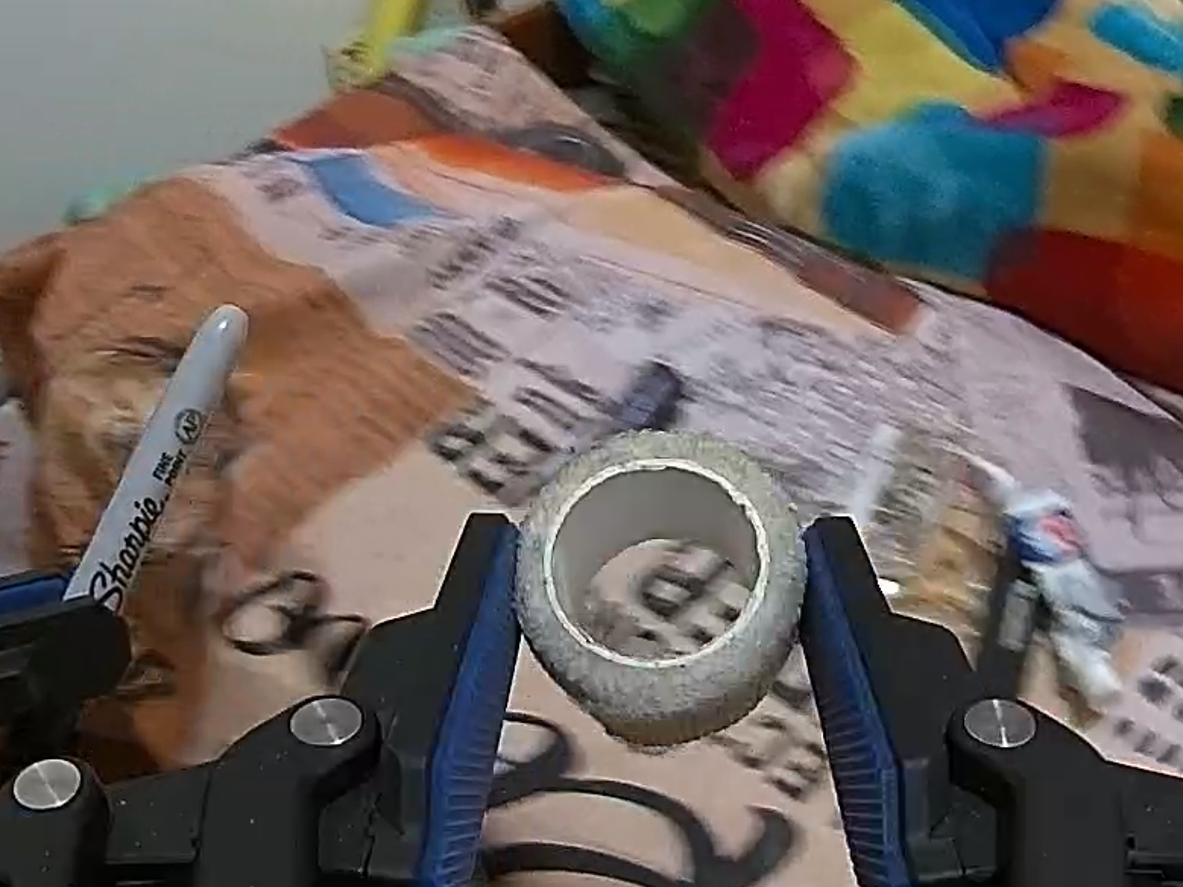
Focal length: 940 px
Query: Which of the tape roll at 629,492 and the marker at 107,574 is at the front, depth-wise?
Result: The tape roll.
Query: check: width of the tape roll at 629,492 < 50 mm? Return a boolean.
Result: True
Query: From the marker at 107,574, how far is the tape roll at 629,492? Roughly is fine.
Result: ~11 cm.
